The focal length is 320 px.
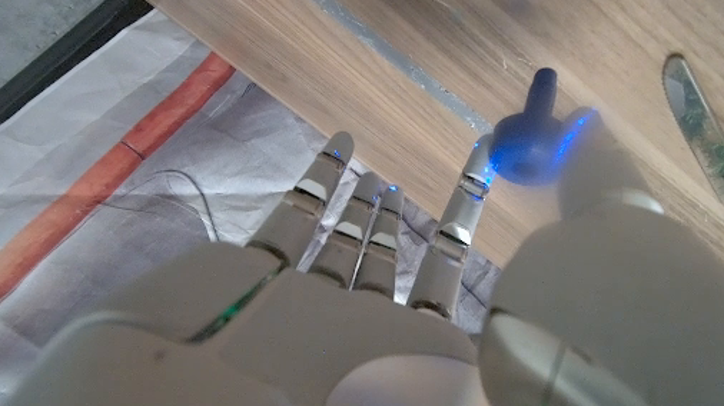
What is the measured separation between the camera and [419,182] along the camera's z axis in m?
0.42

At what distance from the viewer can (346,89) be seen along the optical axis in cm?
34.4

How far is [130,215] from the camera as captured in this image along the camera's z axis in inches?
17.99

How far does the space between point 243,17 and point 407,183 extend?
0.842 feet

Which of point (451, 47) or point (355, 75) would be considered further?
point (355, 75)

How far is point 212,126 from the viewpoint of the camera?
0.50 metres

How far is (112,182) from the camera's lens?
46.3cm

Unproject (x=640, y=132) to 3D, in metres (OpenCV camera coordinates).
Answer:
(0.163, -0.038, 0.169)

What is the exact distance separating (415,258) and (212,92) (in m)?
0.38

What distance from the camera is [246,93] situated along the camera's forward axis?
511 millimetres

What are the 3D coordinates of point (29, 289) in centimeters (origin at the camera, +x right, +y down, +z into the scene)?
(-38.8, 9.6, 42.8)

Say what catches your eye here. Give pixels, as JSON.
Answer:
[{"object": "small blue plastic peg toy", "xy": [535, 132]}]

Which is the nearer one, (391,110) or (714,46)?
(714,46)

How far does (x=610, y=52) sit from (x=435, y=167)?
216 mm

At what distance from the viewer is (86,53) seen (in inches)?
19.42

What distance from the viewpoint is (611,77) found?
0.517ft

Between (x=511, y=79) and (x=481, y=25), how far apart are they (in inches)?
1.51

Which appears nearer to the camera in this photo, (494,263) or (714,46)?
(714,46)
